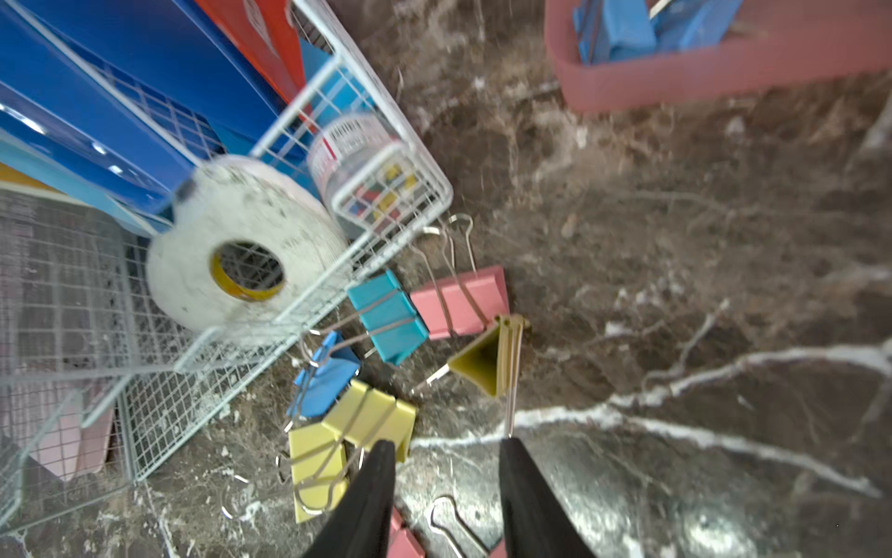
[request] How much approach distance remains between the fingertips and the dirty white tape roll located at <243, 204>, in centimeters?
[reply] 10.5 centimeters
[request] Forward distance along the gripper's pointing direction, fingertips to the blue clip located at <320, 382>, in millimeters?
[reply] 93 millimeters
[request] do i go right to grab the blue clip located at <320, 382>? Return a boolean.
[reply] false
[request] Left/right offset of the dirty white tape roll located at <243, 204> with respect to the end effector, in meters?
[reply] left by 0.110 meters
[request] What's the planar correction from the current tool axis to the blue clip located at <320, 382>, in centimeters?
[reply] left by 8.2 centimeters, then down by 6.0 centimeters
